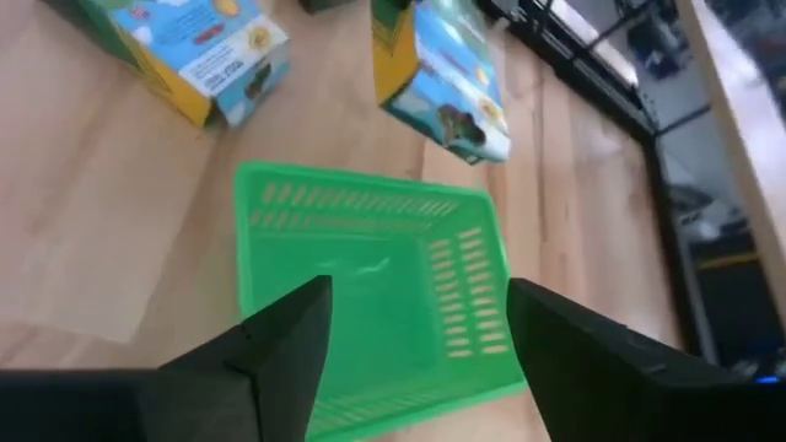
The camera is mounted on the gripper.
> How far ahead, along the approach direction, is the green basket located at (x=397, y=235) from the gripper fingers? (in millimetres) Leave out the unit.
146
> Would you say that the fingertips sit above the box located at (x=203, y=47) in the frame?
No.
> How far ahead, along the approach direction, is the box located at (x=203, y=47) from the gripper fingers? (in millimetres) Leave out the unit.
126
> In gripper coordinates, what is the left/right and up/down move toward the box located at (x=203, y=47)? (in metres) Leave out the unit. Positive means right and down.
(-0.107, -0.069)
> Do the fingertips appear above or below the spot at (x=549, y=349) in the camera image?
Above.
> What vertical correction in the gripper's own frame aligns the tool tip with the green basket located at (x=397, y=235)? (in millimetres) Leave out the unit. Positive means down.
43
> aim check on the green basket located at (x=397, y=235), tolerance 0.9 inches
No.
